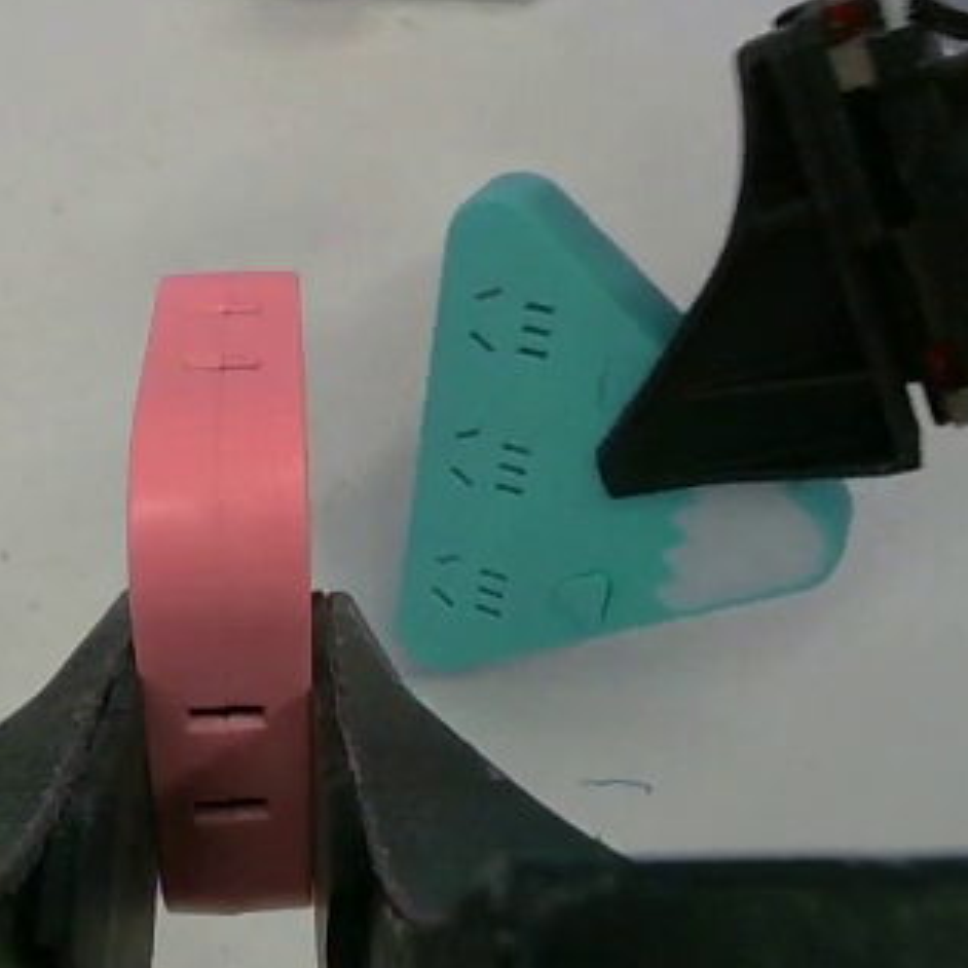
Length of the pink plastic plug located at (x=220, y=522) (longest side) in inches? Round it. 3 inches
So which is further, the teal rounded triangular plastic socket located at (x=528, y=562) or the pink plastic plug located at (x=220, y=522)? the teal rounded triangular plastic socket
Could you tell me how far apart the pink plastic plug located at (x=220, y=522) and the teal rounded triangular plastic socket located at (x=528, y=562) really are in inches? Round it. 9 inches
